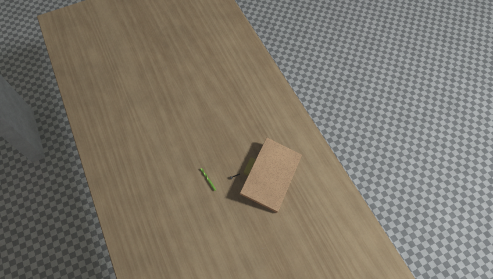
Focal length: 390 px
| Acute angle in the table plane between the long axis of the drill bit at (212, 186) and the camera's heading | 32 deg |
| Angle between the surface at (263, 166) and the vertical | 78 deg |
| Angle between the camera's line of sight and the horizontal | 62 deg |
